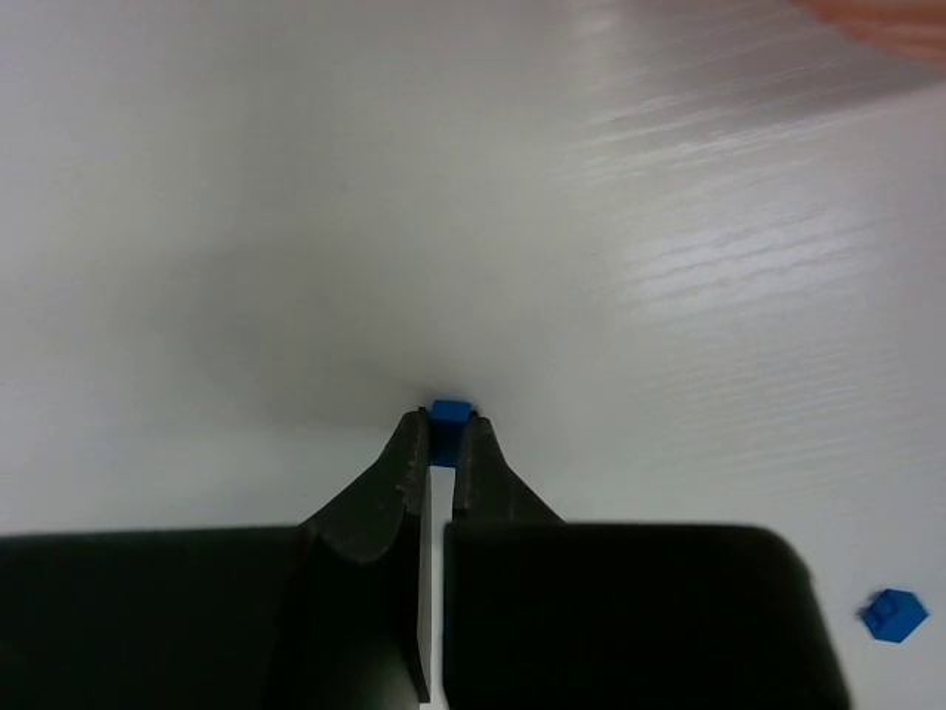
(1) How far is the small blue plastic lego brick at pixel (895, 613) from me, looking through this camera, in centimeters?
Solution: 18.1 centimeters
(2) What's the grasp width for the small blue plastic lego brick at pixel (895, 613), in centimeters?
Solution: 1.8 centimeters
